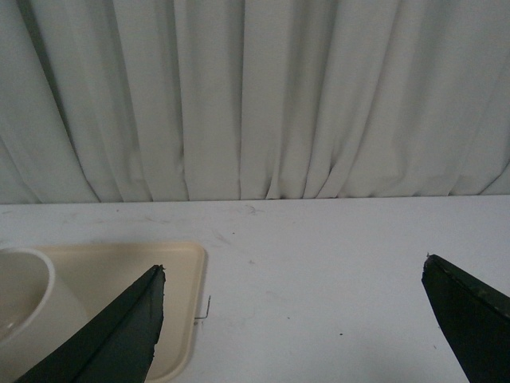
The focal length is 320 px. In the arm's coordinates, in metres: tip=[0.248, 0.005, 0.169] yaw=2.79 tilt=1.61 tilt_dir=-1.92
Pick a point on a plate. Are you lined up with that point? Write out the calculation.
Plate: pixel (135, 263)
Spot straight below the gripper: below the image
Error right in the image ≈ -0.195 m
Error up in the image ≈ 0.297 m
Image right, in the arm's axes = (cos(yaw), sin(yaw)) = (cos(2.79), sin(2.79)) = (-0.939, 0.344)
Image up, in the arm's axes = (-sin(yaw), cos(yaw)) = (-0.344, -0.939)
Move = error right * image right + error up * image up = -0.195 * (-0.939, 0.344) + 0.297 * (-0.344, -0.939) = (0.081, -0.346) m
New position = tip + move = (0.248, 0.005) + (0.081, -0.346) = (0.329, -0.341) m
Length of the move = sqrt(0.081^2 + (-0.346)^2) = 0.355 m
Lined up (within 0.02 m)? 0.355 >= 0.02, so no
